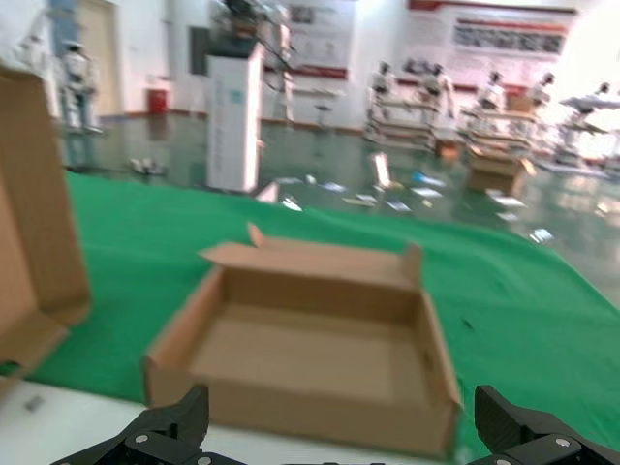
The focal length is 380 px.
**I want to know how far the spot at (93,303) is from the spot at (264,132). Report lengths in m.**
The distance is about 5.661 m.

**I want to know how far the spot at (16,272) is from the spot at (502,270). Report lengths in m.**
The distance is about 0.648 m.

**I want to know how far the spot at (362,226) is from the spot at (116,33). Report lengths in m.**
The distance is about 6.256 m.

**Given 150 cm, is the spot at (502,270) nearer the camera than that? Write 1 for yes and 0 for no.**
1

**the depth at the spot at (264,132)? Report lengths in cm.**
Approximately 583.3 cm.

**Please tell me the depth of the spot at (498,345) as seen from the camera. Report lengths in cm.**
43.3 cm, roughly.

